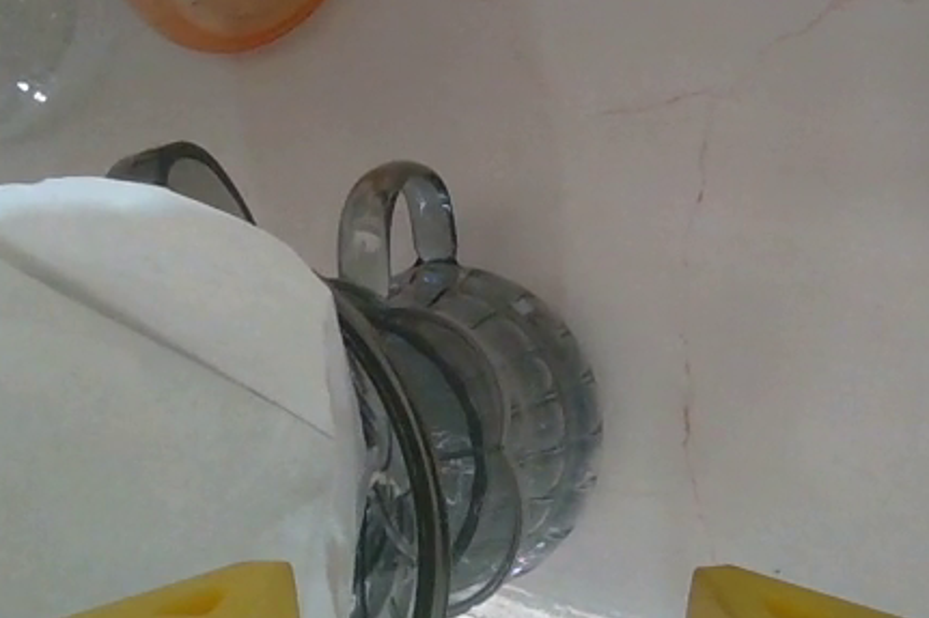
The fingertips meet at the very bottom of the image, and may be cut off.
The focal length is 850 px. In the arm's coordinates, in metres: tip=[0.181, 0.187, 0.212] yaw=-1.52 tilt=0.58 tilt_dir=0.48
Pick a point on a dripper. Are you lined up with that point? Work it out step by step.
Dripper: pixel (382, 588)
Spot straight below the gripper: (646, 434)
Error right in the image ≈ -0.029 m
Error up in the image ≈ -0.011 m
Image right, in the arm's axes = (cos(yaw), sin(yaw)) = (cos(-1.52), sin(-1.52)) = (0.051, -0.999)
Image up, in the arm's axes = (-sin(yaw), cos(yaw)) = (0.999, 0.051)
Move = error right · image right + error up · image up = -0.029 · (0.051, -0.999) + (-0.011) · (0.999, 0.051) = (-0.012, 0.028) m
Target = tip + move = (0.181, 0.187) + (-0.012, 0.028) = (0.169, 0.215) m
Distance to move = √((-0.012)² + 0.028²) = 0.030 m
Lined up (within 0.02 m)? 0.030 ≥ 0.02, so no
